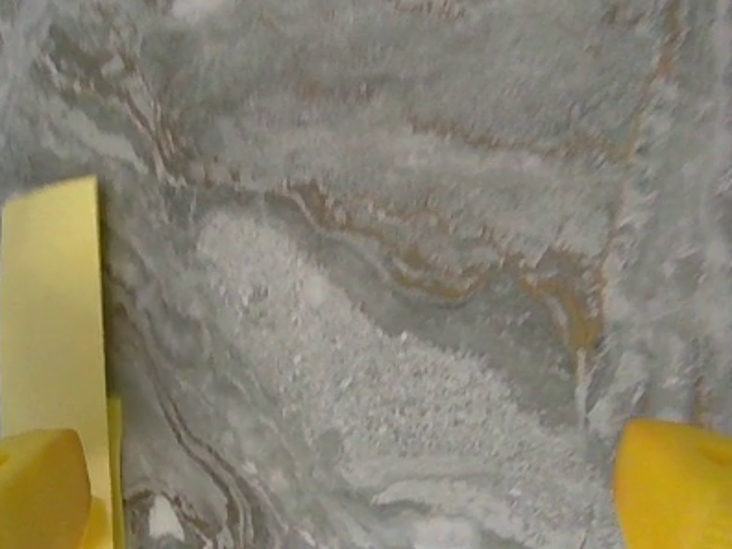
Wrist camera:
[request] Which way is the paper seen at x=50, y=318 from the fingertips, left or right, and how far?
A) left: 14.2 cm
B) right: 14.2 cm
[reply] A)
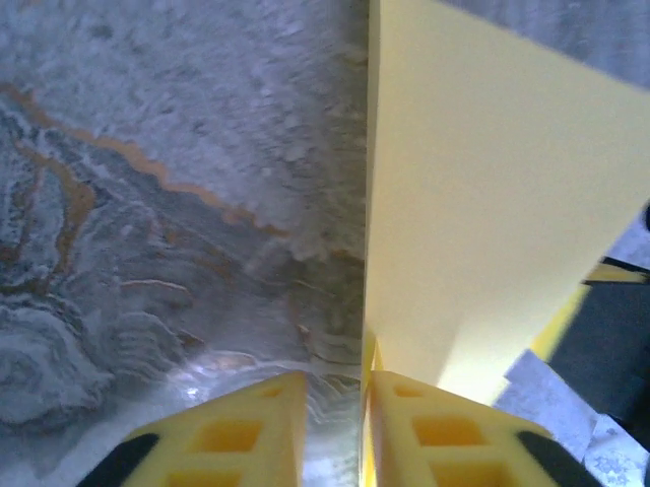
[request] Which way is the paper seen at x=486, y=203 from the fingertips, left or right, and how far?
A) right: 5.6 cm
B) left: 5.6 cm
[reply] A)
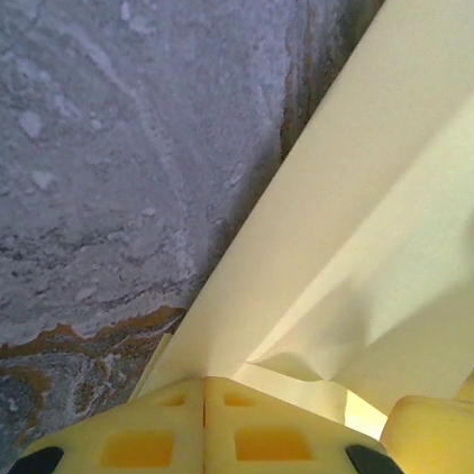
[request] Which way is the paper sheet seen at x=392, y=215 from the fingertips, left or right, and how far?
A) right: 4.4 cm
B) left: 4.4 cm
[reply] A)
